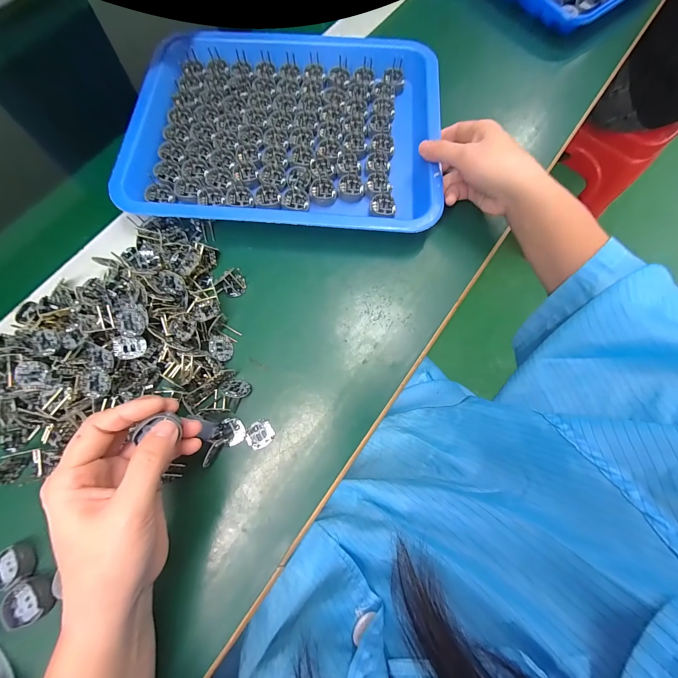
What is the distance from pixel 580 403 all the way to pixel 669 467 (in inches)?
3.21

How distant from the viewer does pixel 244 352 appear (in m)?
0.280

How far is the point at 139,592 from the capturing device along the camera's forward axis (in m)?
0.175

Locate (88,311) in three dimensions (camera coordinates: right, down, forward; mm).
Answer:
(-229, -25, 270)

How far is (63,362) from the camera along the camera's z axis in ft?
0.826

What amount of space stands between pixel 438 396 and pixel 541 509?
0.237m

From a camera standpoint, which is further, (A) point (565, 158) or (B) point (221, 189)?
(A) point (565, 158)

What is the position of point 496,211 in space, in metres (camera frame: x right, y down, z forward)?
(0.154, -0.125, 0.290)

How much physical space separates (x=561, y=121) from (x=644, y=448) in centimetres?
44.4

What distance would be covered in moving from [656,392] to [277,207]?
0.359 meters

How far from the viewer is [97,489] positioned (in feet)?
0.568

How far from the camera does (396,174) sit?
0.343 m

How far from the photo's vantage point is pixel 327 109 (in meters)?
0.347

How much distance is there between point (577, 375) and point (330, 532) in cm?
25.3

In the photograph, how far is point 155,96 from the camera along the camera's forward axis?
0.332 m

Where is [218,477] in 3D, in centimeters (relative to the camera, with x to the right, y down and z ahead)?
(-10.5, 12.1, 25.6)

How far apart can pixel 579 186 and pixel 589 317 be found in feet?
3.927

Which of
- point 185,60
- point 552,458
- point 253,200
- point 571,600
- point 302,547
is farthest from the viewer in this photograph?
point 185,60

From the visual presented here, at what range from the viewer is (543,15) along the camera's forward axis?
1.336 feet

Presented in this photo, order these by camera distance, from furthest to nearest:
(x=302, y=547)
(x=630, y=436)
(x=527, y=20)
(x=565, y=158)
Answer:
(x=565, y=158), (x=527, y=20), (x=302, y=547), (x=630, y=436)

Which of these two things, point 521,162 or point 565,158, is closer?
point 521,162

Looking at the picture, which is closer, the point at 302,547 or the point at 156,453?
the point at 156,453

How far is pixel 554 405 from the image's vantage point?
253 mm
